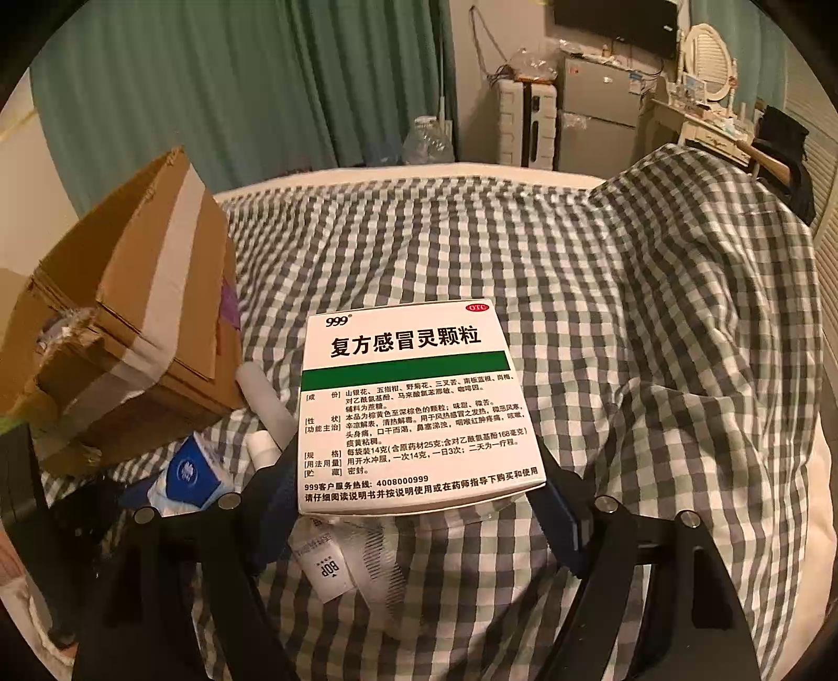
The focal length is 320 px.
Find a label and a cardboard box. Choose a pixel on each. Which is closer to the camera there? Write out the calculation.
Label: at (414, 417), depth ~ 9.9 cm
Cardboard box: at (155, 360), depth ~ 14.1 cm
Depths: 9.9 < 14.1
Closer: label
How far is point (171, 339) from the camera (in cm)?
15.2
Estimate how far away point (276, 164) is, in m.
1.49
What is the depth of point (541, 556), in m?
0.14
